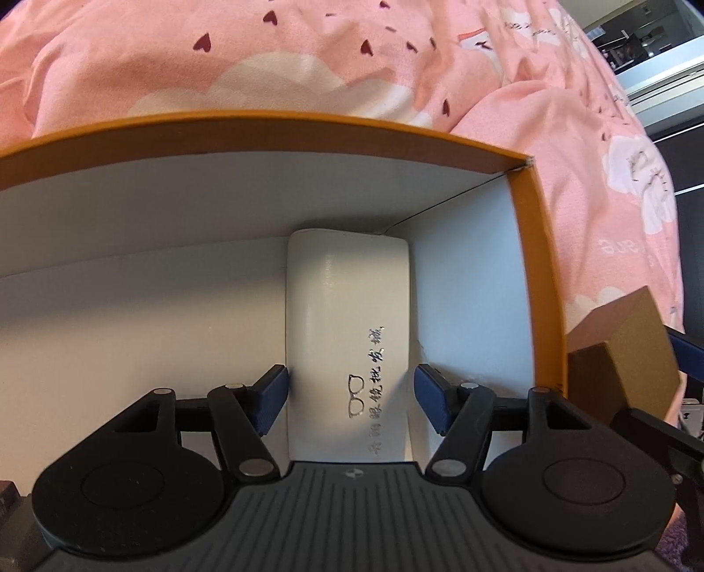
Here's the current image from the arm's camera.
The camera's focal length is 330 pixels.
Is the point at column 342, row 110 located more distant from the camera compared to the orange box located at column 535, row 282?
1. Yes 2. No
1
